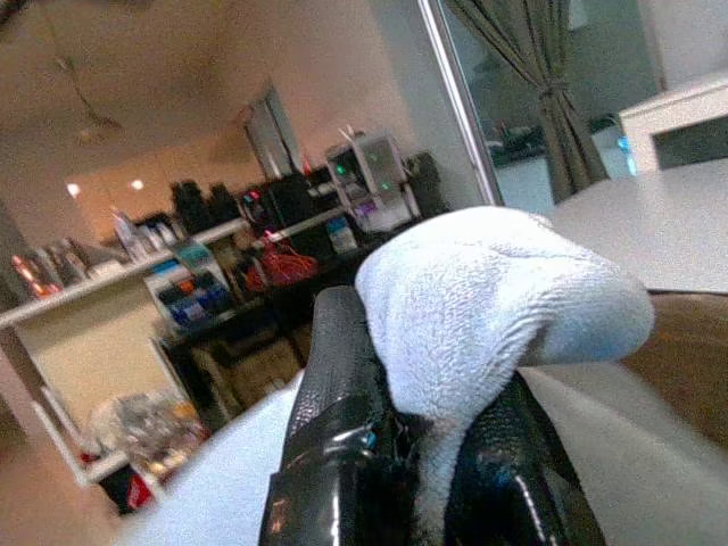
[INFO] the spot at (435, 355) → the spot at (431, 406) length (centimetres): 0.7
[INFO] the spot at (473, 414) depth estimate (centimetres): 6.1
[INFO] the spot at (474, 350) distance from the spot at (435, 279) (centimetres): 1.1
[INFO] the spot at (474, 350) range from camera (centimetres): 6.1
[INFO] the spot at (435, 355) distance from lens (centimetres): 6.2
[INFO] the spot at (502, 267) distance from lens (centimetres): 6.6
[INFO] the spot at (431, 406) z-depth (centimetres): 6.2
